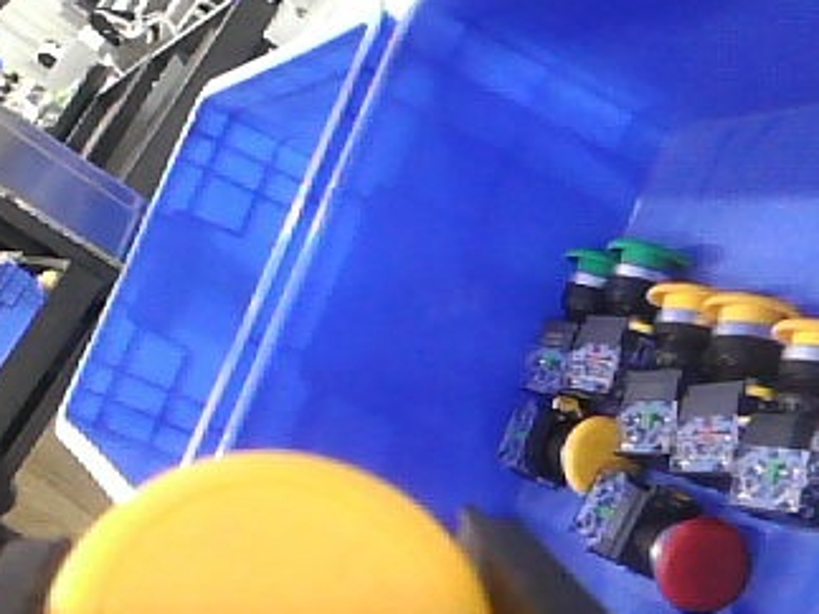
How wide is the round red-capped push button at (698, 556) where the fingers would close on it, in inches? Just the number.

1.4

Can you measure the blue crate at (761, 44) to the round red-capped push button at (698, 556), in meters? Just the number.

0.216

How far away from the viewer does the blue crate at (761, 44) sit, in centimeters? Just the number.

53.0

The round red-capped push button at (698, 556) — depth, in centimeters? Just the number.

48.0

